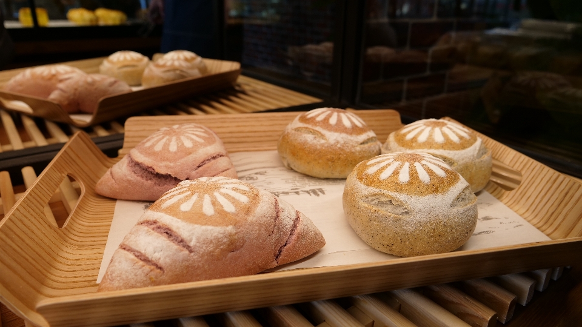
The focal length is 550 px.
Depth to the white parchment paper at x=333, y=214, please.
46.9 cm.

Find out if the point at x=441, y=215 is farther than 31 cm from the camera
yes

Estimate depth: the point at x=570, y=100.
Looks like 58.7 cm.

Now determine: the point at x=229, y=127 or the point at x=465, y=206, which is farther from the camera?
Looks like the point at x=229, y=127.

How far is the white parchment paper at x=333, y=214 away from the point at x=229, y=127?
18.1 cm

